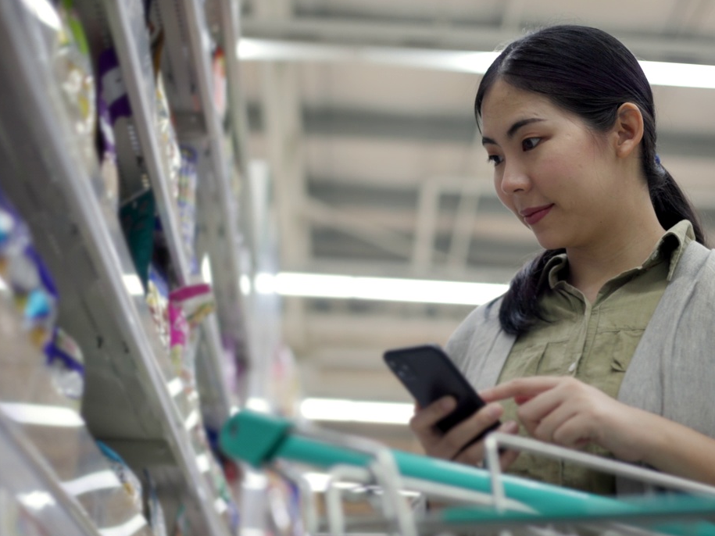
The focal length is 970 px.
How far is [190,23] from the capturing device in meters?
2.37

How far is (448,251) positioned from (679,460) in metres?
8.63

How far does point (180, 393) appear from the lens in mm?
2320

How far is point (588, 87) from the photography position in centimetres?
134

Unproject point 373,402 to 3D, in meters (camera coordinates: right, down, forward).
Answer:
(0.18, 1.47, 10.55)

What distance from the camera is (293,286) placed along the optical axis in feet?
24.5

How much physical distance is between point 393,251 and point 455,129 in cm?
132

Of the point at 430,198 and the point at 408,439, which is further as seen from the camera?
the point at 408,439

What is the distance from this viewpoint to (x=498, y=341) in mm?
1407

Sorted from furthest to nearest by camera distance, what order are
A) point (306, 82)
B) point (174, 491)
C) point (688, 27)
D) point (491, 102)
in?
point (306, 82) > point (688, 27) > point (174, 491) > point (491, 102)

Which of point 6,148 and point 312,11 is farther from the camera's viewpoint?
point 312,11

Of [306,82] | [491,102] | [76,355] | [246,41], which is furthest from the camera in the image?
[306,82]

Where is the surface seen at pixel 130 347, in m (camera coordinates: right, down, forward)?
(-0.44, 0.16, 1.92)

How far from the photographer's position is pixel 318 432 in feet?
2.71

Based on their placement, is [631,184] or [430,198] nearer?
[631,184]

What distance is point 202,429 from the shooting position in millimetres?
2789

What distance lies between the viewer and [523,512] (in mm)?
879

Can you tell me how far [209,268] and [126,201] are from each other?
3.37 feet

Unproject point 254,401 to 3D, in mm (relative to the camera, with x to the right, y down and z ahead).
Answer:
(-415, 538, 3924)

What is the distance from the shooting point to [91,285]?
1.78m

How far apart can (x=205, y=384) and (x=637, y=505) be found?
2.57 metres

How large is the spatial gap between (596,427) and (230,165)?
230 cm

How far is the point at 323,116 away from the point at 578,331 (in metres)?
6.40
